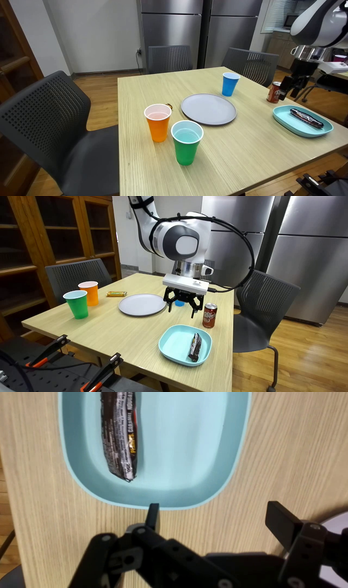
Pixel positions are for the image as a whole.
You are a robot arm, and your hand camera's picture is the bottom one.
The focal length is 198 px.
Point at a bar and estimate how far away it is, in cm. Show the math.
Position in the image: (119, 435)
Endpoints: (101, 437), (137, 436)
Apparent span = sqrt((137 - 101)**2 + (437 - 436)**2) = 36 px
Real span ~ 3.5 cm
Depth = focal length * real span / apparent span = 198 * 3.5 / 36 = 19.2 cm
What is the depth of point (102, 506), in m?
0.25
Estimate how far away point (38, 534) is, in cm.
25.6
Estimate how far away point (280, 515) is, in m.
0.14
